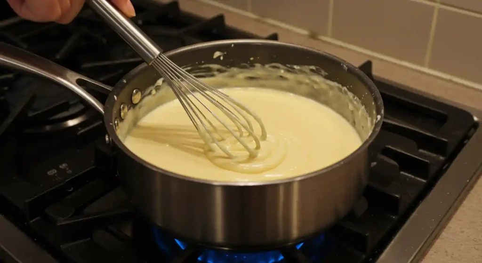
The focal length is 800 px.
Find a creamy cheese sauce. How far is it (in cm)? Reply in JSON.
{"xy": [278, 153], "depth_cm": 62.0}
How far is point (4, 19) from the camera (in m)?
0.831
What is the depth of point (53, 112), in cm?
65.7
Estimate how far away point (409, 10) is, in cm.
73.0
